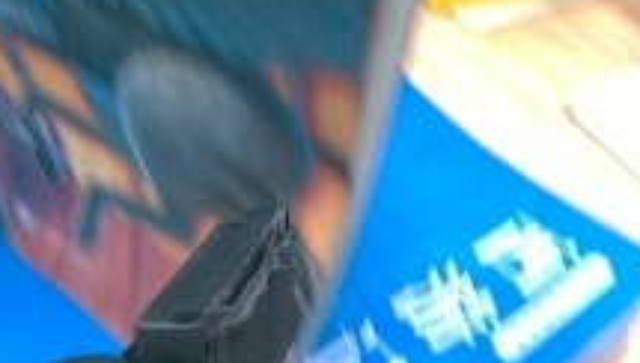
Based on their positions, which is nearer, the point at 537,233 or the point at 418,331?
the point at 418,331

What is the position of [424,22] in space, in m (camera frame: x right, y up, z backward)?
(0.058, 0.088, -0.355)

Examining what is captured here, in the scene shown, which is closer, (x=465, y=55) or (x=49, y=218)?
(x=49, y=218)

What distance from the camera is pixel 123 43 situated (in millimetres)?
133

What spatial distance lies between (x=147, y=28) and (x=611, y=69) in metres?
0.275

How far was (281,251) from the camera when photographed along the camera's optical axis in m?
0.091

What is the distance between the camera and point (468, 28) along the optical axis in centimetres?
35.0

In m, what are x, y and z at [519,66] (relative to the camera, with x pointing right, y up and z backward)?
(0.104, 0.060, -0.327)

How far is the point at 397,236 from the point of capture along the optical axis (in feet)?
0.671

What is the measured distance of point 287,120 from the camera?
115 mm

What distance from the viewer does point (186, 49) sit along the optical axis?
12.3 centimetres

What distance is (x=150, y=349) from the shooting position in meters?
0.069

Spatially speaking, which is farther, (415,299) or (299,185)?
(415,299)

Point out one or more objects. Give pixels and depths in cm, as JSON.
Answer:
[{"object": "blue book", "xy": [465, 290], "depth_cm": 18.8}]

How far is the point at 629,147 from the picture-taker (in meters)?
0.282

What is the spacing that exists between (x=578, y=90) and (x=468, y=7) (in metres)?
0.084

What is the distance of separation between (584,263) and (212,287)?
150 millimetres

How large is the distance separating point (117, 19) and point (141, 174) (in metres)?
0.036
